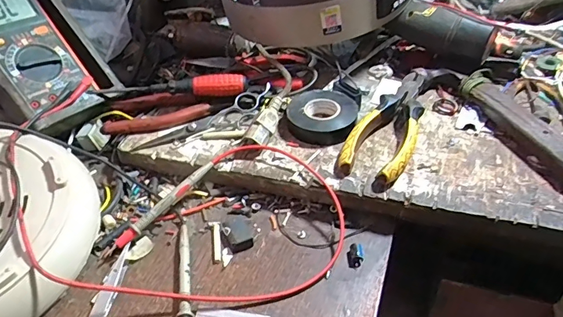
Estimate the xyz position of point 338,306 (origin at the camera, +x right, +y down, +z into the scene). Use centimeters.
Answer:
(4.5, 11.7, 35.3)

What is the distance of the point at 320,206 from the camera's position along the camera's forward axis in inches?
16.78

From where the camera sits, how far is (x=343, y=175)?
417mm

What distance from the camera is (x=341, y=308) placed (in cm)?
35.2

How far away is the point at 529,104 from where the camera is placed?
1.618 feet

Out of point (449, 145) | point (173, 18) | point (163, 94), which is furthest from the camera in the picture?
point (173, 18)

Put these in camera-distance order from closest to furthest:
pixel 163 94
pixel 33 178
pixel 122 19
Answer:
pixel 33 178, pixel 163 94, pixel 122 19

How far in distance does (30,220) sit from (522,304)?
1.038 meters

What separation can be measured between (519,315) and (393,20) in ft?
2.825

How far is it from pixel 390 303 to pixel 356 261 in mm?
868

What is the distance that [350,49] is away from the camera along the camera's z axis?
1.870 ft

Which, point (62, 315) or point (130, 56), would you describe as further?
point (130, 56)

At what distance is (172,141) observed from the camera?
46.1 centimetres

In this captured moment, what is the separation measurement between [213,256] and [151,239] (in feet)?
0.206

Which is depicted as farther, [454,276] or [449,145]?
[454,276]

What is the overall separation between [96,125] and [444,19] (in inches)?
16.06

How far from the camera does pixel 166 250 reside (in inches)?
15.63

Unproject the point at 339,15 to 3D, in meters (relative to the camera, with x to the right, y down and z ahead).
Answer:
(0.062, -0.152, 0.475)

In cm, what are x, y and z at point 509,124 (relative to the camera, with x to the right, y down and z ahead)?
(22.7, -3.4, 44.3)

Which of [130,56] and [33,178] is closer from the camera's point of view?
[33,178]

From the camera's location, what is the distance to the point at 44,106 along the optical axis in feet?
1.540

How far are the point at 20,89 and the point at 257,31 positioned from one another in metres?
0.260

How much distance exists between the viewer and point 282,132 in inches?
18.81
